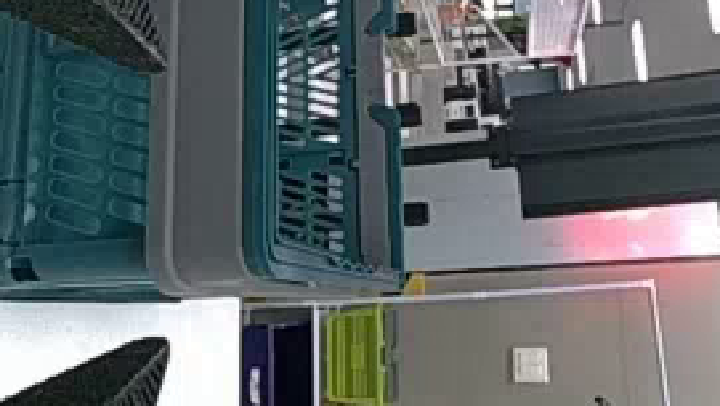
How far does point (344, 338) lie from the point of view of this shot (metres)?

Estimated at 1.96 m.

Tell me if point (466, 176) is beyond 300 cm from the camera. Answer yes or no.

No.

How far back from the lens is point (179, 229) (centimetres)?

Somewhere near 26 cm.

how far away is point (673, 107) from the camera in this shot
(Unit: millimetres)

Depth: 1393 mm.

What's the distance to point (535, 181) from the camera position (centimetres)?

Depth: 150 cm.

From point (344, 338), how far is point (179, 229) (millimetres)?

The distance is about 1759 mm.

